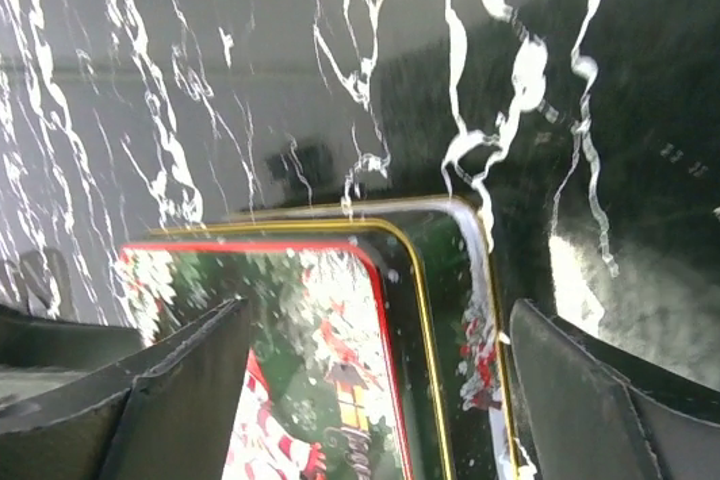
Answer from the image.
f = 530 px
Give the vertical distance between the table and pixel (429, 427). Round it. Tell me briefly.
Relative to the table, the height of pixel (429, 427) is 5 cm.
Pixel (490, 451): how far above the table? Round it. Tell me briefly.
Relative to the table, the height of pixel (490, 451) is 2 cm.
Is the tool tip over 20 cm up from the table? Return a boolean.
false
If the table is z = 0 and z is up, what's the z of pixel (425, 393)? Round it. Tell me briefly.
Pixel (425, 393) is 5 cm above the table.
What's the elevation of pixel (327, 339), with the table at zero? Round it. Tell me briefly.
Measured up from the table, pixel (327, 339) is at 6 cm.
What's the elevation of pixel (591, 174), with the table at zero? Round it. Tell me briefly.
Relative to the table, the height of pixel (591, 174) is 0 cm.
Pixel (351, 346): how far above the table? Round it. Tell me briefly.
Relative to the table, the height of pixel (351, 346) is 6 cm.
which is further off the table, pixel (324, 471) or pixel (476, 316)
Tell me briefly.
Of pixel (324, 471) and pixel (476, 316), pixel (324, 471) is higher.
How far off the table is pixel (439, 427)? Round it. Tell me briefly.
Relative to the table, the height of pixel (439, 427) is 5 cm.
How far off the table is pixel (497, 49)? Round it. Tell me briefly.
Pixel (497, 49) is 0 cm above the table.
